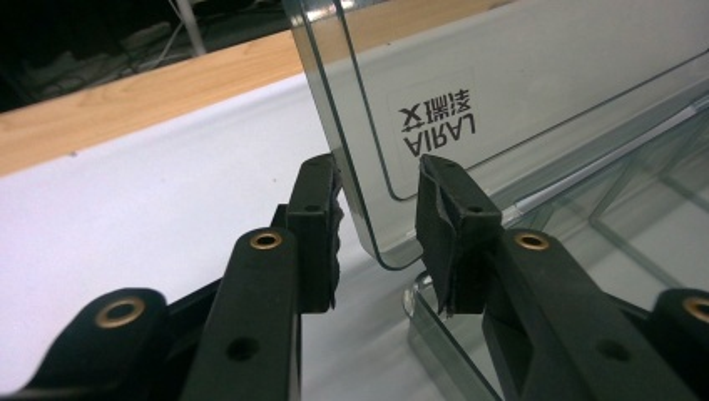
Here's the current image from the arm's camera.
1. Which has the lower depth value, the point at 151,151 or the point at 540,373?
The point at 540,373.
2. Can you tell me which is farther away, the point at 689,172 or the point at 278,279?
The point at 689,172.
3. Depth estimate for the point at 616,197, please. In inches, please.
6.1in.
4. distance from camera to the point at 62,181? In inches, please.
7.0in.
5. Depth reading at the point at 156,144? In inches, please.
7.6in.
6. Give me the direct distance from the point at 689,172 to the point at 62,181. In inches, please.
11.8in.
